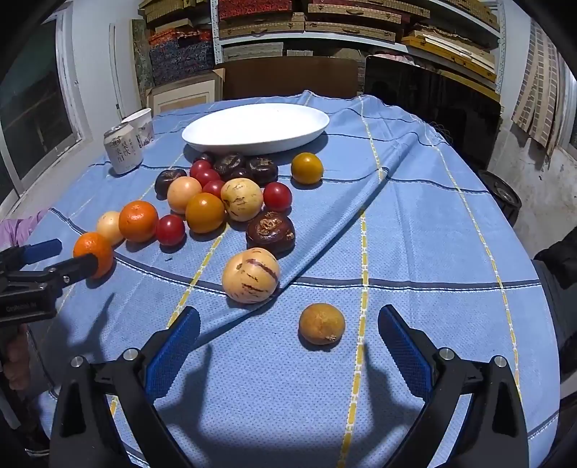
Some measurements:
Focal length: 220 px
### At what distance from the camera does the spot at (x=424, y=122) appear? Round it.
44 cm

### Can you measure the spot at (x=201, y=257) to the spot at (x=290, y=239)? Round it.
8 cm

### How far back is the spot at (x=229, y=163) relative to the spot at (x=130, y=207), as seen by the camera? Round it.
7 cm

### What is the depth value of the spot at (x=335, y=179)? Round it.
26 cm

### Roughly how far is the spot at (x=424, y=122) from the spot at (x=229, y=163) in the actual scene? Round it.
51 cm

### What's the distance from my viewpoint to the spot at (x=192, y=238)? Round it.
20 cm

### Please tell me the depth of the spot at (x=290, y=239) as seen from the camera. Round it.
18 cm

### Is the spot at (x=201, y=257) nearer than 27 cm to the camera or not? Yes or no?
yes

